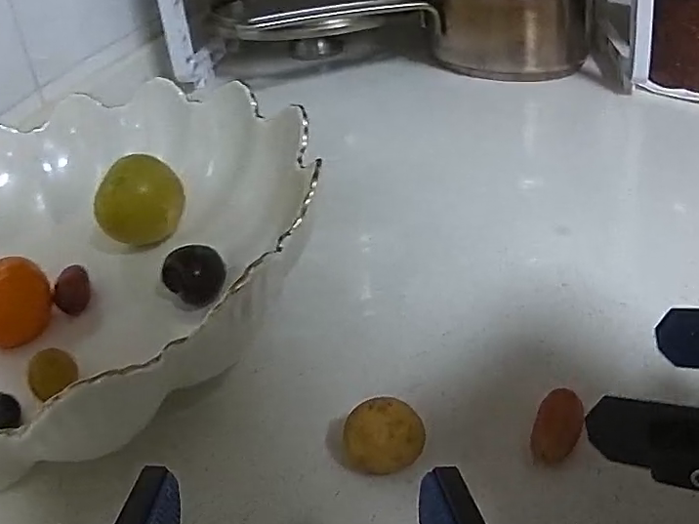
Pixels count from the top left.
- Ignore everything else; how wide is the yellow fruit at (384,432)? Roughly is fine. Reply in plain English.
- Probably around 28mm.
- From the camera's point of view, which is nearer: the scalloped white bowl at (20,190) or the green fruit at (140,199)? Reply in plain English.
- Should be the green fruit.
- depth from camera for the yellow fruit at (384,432)
Roughly is fine. Reply in plain English.
- Around 192mm.
- Let me know the depth of the brown fruit at (557,423). Roughly is fine. Reply in plain English.
- Estimated at 192mm.
